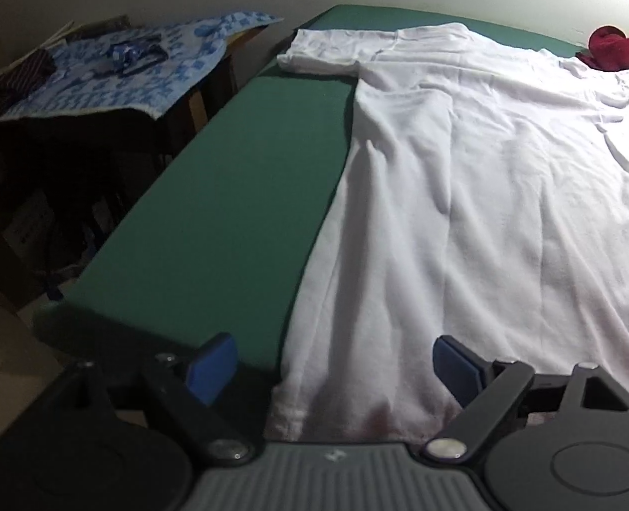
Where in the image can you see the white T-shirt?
[503,196]

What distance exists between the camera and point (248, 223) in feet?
0.865

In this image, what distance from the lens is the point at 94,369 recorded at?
91 mm

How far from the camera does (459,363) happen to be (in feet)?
0.417

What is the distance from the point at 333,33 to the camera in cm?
51.6

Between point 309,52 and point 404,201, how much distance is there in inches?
13.11

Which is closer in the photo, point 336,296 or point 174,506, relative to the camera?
point 174,506

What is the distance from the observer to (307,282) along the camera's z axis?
0.222m

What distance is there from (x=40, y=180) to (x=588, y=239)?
147.8cm

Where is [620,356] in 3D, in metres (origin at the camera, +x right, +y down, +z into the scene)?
(0.180, 0.061, 0.162)

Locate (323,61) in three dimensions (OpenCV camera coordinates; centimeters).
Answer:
(0.8, -23.3, 41.1)

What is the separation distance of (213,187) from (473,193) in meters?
0.202

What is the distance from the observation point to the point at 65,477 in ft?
0.155

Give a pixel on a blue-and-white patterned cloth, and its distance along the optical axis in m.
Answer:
(126, 65), 0.568 m

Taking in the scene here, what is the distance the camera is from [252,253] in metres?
0.245

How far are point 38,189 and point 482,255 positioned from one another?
1.413 metres

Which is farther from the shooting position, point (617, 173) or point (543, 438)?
point (617, 173)

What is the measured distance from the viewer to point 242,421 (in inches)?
7.24

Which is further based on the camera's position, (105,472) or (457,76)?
(457,76)
